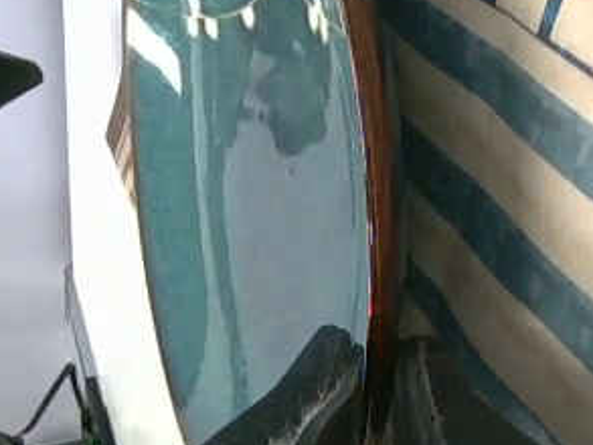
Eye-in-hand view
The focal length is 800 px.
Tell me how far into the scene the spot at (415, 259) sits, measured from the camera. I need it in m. 0.171m
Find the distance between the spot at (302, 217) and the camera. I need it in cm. 21.9cm
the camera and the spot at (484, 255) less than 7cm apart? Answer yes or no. no
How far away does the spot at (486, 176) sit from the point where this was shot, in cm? 14.4cm
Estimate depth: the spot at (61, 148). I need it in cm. 91.9cm
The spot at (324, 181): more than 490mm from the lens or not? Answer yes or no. no
